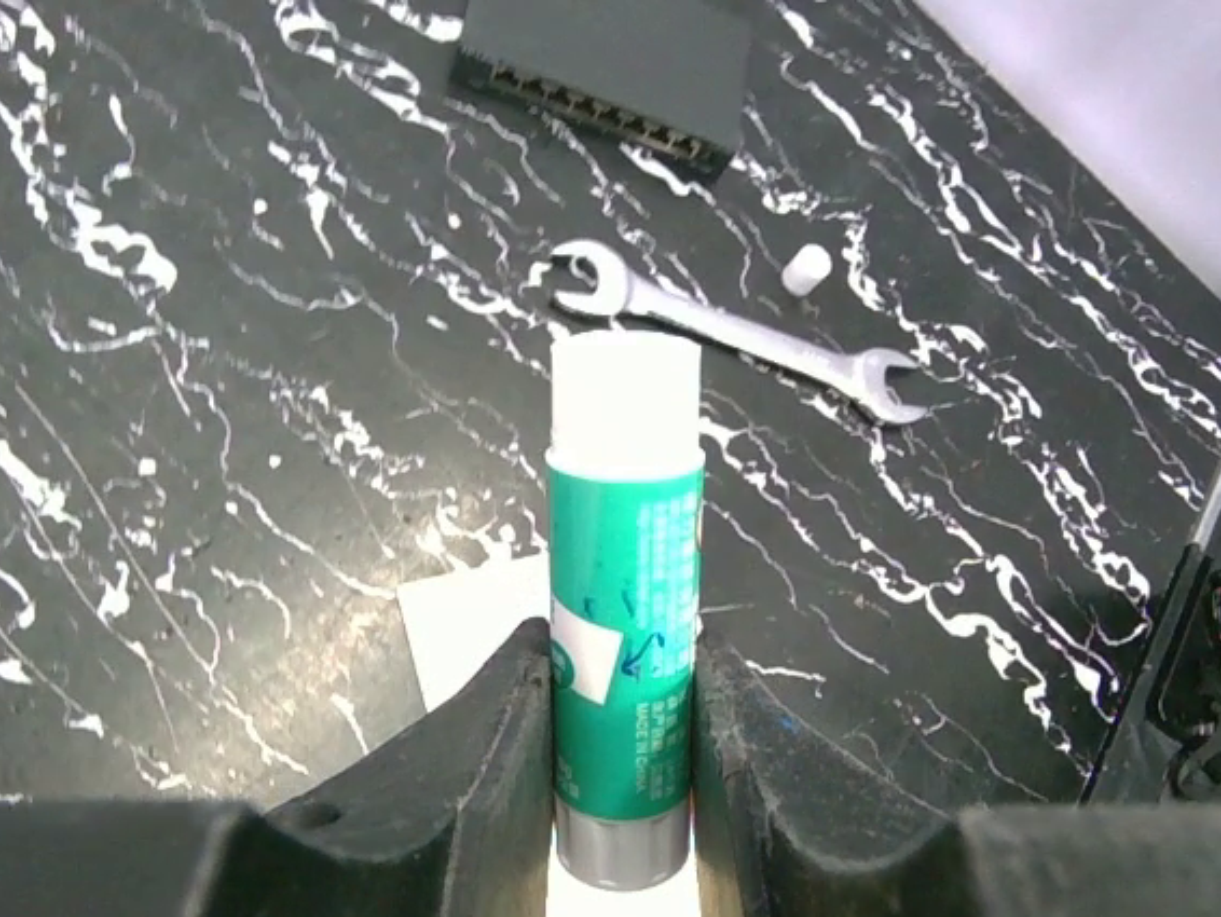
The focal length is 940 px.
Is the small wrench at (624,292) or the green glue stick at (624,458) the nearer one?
The green glue stick
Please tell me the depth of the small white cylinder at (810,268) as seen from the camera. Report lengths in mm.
Approx. 521 millimetres
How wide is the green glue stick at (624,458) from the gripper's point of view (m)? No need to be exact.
Approx. 0.02 metres
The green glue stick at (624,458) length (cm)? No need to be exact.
Approx. 7 centimetres
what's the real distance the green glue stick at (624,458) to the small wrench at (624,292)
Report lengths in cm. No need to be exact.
Approx. 39 centimetres
